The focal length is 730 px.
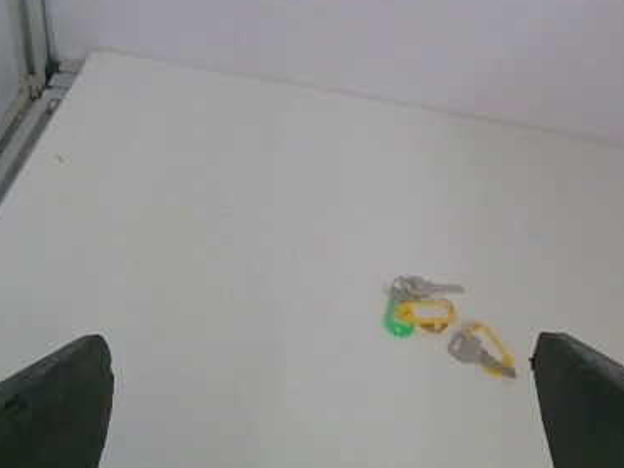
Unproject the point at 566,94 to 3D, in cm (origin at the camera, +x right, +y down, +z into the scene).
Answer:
(26.6, -14.5, 75.3)

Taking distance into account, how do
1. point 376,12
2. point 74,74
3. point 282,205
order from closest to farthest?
point 282,205, point 376,12, point 74,74

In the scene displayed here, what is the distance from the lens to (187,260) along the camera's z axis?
22.41 inches

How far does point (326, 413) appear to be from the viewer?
48.7 centimetres

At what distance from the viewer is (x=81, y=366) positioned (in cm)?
13.0

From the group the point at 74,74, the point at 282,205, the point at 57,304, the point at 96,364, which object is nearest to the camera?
the point at 96,364

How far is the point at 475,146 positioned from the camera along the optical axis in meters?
0.743

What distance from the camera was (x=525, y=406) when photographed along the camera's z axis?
0.515 m

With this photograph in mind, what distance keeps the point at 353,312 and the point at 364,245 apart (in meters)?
0.077

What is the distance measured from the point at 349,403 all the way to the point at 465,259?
188mm

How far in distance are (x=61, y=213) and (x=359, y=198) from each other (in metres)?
0.254

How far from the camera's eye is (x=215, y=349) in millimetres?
512

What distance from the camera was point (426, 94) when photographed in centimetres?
76.8

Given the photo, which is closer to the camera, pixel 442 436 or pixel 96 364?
pixel 96 364

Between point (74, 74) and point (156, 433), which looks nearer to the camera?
point (156, 433)

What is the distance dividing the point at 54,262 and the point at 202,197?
13.7 centimetres

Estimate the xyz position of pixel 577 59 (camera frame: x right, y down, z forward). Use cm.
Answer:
(26.7, -17.5, 72.5)

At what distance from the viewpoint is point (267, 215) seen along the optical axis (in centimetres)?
62.1

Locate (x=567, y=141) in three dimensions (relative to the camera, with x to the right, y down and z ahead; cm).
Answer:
(27.6, -9.9, 77.5)

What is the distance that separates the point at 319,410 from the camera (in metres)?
0.489

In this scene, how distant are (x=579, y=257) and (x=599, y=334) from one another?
0.089m

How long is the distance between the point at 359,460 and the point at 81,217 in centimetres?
29.6

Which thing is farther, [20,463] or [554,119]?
[554,119]
